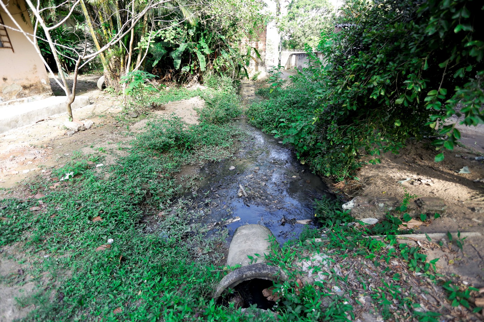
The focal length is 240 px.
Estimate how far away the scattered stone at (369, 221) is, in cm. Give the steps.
Endpoints: (360, 219), (377, 221)
True size: about 22.7 cm
Size in the image = sqrt((377 - 360)^2 + (221 - 219)^2) = 17 px
Distance from the camera = focal length * true size / size in the image = 240 * 22.7 / 17 = 320.5 cm
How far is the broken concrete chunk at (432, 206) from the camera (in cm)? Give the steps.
Endpoints: (417, 205), (446, 205)
True size: about 35.4 cm
Size in the image = 446 - 417 = 29 px
Distance from the camera = focal length * true size / size in the image = 240 * 35.4 / 29 = 293.0 cm
